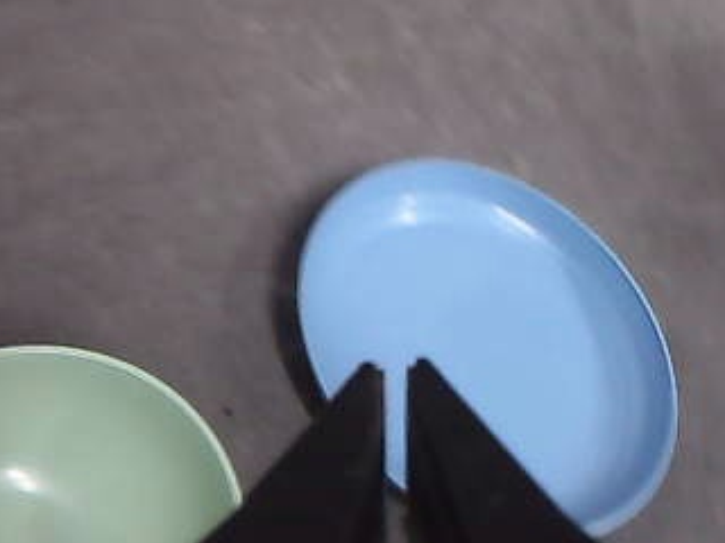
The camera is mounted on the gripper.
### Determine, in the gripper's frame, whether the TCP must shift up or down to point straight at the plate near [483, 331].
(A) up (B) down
B

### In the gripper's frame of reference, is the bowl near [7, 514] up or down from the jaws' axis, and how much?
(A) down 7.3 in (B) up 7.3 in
A

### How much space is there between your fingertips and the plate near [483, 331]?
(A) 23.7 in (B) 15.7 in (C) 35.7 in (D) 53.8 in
B

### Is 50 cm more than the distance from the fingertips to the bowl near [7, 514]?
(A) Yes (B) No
A

